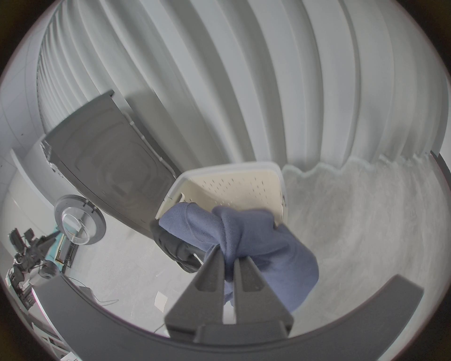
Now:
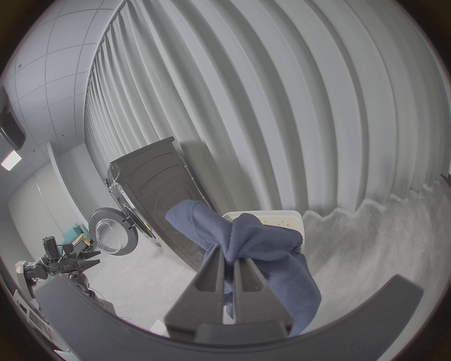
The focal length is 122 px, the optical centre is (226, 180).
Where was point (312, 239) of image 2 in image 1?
[294, 198]
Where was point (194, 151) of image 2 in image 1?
[143, 103]
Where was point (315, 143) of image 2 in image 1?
[297, 77]
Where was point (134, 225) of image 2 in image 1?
[97, 208]
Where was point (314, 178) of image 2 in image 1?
[295, 125]
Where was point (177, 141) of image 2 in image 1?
[120, 95]
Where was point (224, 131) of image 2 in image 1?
[176, 71]
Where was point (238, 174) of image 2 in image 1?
[200, 125]
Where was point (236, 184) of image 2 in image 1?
[198, 138]
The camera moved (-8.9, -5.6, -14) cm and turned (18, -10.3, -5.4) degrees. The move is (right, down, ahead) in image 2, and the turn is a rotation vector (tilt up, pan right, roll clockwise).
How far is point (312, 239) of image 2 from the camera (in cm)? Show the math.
Match in image 1: (294, 198)
Lens distortion: too large to triangulate
Depth by eye ≈ 60.7 cm
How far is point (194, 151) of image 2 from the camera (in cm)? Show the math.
Match in image 1: (143, 103)
Lens distortion: too large to triangulate
Depth by eye ≈ 86.1 cm
